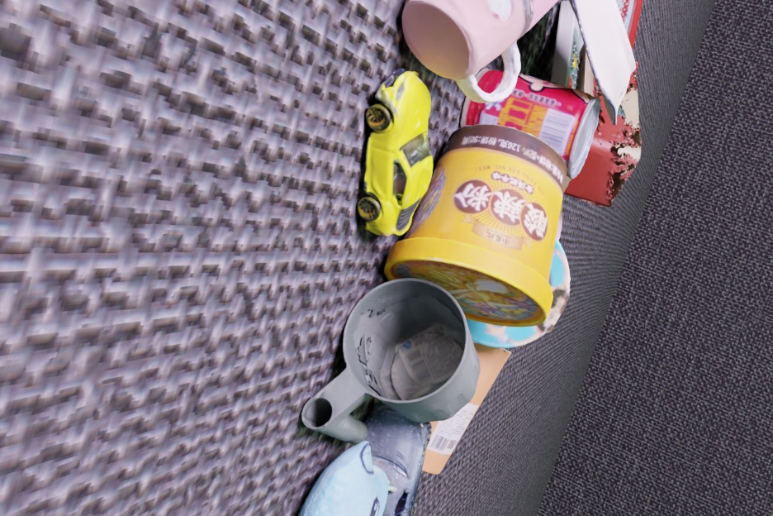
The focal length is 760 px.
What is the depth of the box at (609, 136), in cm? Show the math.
Endpoints: (636, 71), (601, 205)
Physical size ≈ 14.5 cm
Size in the image = √((636 − 601)² + (205 − 71)²) = 138 px
Depth = focal length × physical size / size in the image = 760 × 14.5 / 138 = 79.9 cm
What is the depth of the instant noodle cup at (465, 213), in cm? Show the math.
Endpoints: (547, 144), (465, 314)
Physical size ≈ 13.6 cm
Size in the image = √((547 − 465)² + (314 − 144)²) = 189 px
Depth = focal length × physical size / size in the image = 760 × 13.6 / 189 = 54.7 cm
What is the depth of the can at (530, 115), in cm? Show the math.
Endpoints: (465, 100), (587, 157)
Physical size ≈ 10.4 cm
Size in the image = √((587 − 465)² + (157 − 100)²) = 135 px
Depth = focal length × physical size / size in the image = 760 × 10.4 / 135 = 58.5 cm
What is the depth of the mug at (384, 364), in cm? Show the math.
Endpoints: (308, 400), (469, 400)
Physical size ≈ 11.4 cm
Size in the image = 469 − 308 = 161 px
Depth = focal length × physical size / size in the image = 760 × 11.4 / 161 = 53.8 cm
